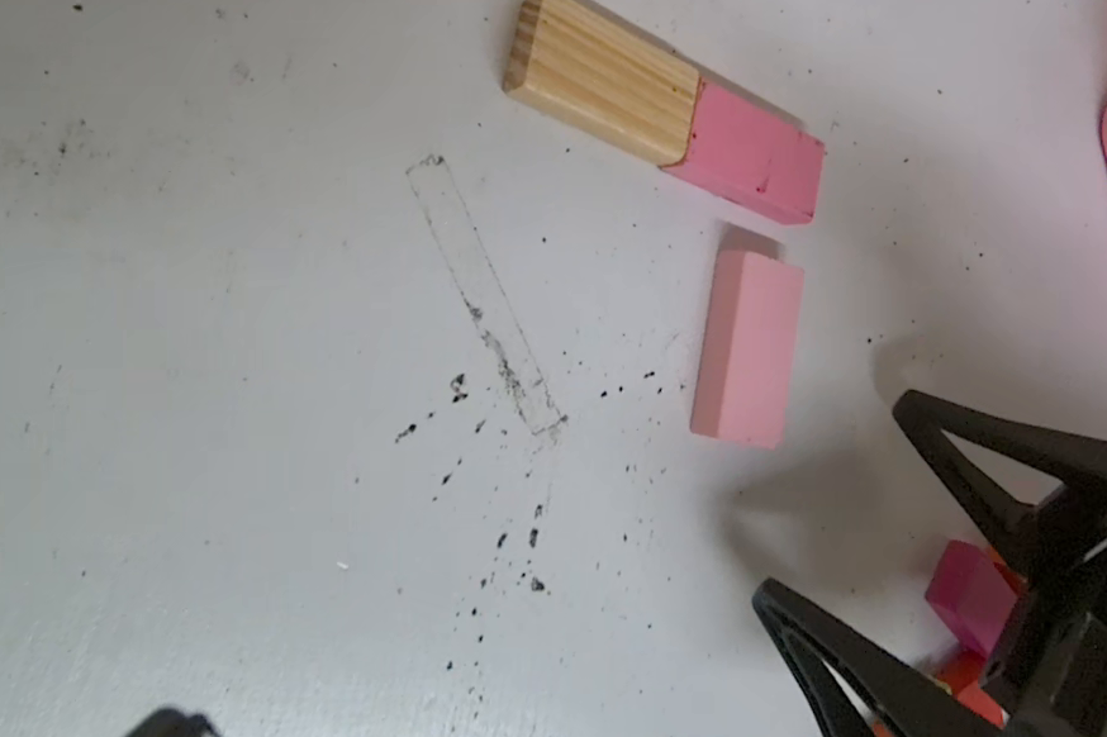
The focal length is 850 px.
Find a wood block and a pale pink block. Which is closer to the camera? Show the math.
Wood block: at (583, 70), depth ~ 24.9 cm
Pale pink block: at (752, 313), depth ~ 28.4 cm
Compare the depths: 24.9 < 28.4
Answer: wood block
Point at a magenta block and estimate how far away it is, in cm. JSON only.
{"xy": [972, 598], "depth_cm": 35.0}
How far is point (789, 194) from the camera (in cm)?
29.3
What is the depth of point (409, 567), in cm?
23.3
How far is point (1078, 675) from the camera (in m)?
0.243
